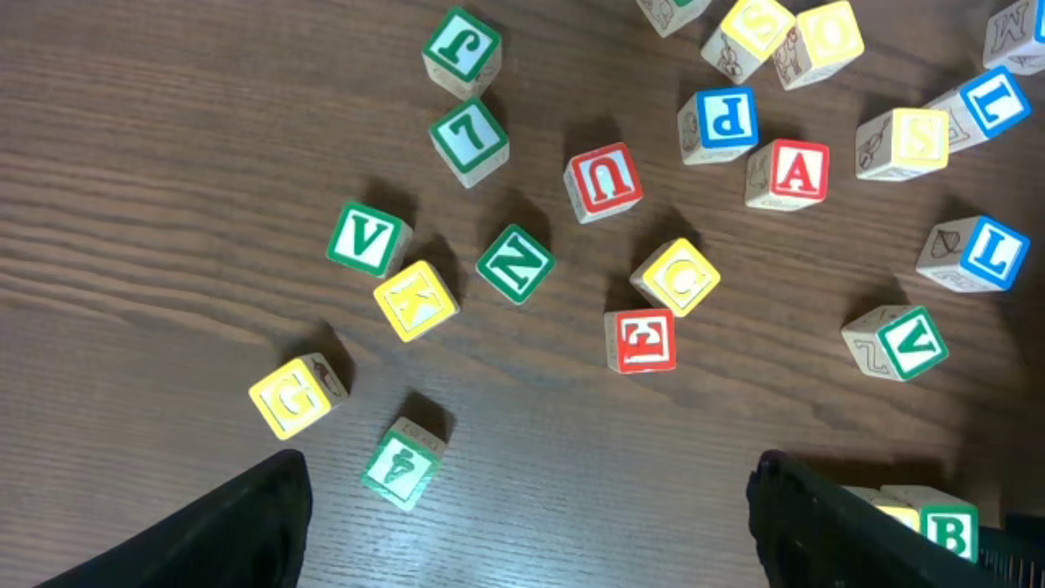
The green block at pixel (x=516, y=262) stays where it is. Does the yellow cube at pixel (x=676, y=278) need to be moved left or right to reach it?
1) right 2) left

2

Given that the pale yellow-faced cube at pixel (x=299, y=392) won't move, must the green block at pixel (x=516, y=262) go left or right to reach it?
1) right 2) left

2

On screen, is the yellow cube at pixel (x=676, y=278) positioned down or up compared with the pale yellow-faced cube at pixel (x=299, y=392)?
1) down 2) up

2

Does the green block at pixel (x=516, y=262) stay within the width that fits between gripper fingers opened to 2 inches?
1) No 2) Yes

2

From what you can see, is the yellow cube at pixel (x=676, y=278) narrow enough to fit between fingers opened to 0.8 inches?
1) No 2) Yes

1

